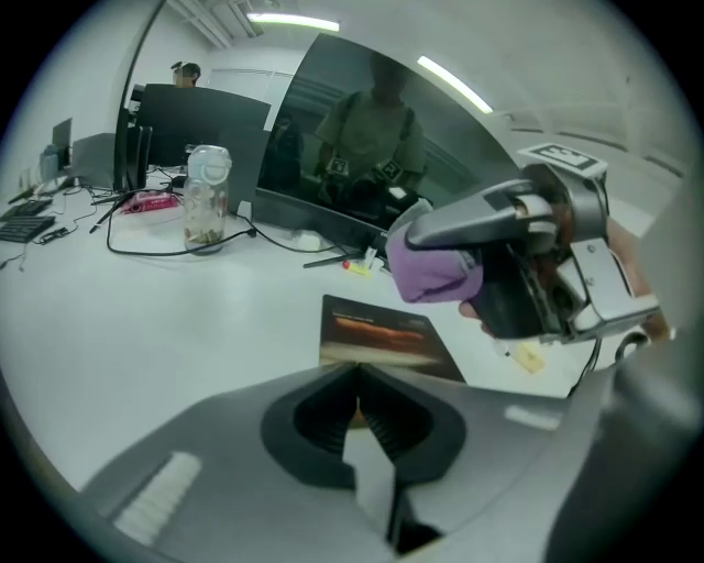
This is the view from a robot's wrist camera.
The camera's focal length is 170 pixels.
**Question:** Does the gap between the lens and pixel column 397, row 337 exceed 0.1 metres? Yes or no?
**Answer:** Yes.

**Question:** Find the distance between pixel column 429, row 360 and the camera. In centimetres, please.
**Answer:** Around 23.9 centimetres.

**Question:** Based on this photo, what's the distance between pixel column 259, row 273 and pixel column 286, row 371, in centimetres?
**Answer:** Somewhere around 18.1 centimetres.

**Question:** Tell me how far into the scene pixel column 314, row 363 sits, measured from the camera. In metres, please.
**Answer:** The camera is 0.173 metres from pixel column 314, row 363.

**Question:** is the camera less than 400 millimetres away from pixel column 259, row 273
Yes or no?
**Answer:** Yes.

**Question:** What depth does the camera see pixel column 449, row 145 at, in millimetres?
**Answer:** The camera is 272 millimetres from pixel column 449, row 145.

